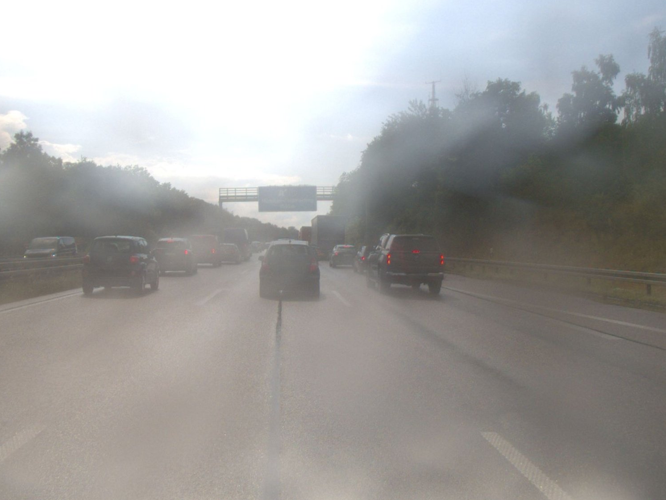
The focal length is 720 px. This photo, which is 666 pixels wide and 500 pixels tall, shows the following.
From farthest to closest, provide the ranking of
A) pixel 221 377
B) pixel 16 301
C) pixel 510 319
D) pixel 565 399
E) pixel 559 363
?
pixel 16 301 > pixel 510 319 > pixel 559 363 > pixel 221 377 > pixel 565 399

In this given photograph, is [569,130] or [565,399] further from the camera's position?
[569,130]

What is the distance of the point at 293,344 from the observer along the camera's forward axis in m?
11.1

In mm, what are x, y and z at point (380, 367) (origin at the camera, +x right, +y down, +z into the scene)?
(581, 1386, 8954)

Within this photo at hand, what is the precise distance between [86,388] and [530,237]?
4203 centimetres

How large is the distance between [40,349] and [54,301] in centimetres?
887

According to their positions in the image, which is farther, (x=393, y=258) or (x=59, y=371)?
(x=393, y=258)

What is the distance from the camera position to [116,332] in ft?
39.7

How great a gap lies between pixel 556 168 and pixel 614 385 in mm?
58783

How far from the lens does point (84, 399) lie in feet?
22.7

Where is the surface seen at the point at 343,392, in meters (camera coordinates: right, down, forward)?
(0.11, 1.39, 7.43)

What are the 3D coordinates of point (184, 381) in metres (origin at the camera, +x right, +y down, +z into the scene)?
(-1.65, 1.40, 7.99)

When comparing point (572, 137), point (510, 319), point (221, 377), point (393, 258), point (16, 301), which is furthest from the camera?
point (572, 137)

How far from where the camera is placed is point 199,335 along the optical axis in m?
12.2

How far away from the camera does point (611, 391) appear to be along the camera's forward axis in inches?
304

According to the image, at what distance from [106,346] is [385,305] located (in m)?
8.95

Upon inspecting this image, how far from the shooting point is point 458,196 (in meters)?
56.3

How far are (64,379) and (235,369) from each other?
1966mm

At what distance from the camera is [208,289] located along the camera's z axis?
78.0 ft

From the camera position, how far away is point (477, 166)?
177 ft

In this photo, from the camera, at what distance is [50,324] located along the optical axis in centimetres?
1330

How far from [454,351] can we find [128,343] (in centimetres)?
484
